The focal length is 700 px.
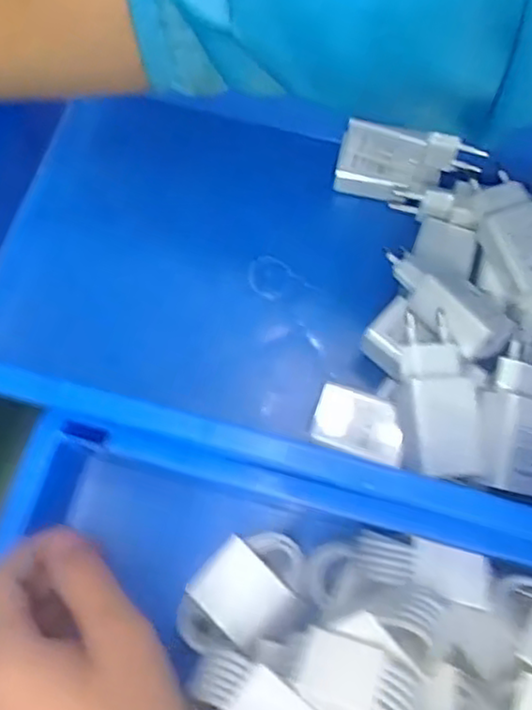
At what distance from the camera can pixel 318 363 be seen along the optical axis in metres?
0.42

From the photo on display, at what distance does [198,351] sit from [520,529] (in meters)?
0.20

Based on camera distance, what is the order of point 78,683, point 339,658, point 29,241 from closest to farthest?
point 78,683, point 339,658, point 29,241

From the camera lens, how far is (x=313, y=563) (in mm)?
358

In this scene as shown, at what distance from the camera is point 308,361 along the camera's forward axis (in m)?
0.42

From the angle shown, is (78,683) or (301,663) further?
(301,663)

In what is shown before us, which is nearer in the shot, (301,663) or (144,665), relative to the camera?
(144,665)

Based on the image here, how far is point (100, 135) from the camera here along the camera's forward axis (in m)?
0.42

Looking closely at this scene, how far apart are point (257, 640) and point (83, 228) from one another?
0.820ft

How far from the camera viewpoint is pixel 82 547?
0.32 metres

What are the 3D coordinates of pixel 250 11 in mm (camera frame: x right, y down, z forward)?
(-7, -139, 272)

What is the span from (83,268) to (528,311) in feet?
0.85

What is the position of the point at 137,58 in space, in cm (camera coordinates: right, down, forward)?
(-6.0, -13.8, 31.6)

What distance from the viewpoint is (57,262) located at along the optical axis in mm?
412

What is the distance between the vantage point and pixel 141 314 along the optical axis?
41.9 cm

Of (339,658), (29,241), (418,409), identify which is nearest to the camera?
(339,658)

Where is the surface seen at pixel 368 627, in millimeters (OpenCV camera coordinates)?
(43, 113, 304)

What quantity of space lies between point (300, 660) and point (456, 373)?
14.9cm

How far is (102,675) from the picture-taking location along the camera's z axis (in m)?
0.27

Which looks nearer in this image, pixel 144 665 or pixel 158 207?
pixel 144 665

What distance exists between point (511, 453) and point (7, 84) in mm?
303

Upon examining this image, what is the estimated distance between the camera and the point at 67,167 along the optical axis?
421mm
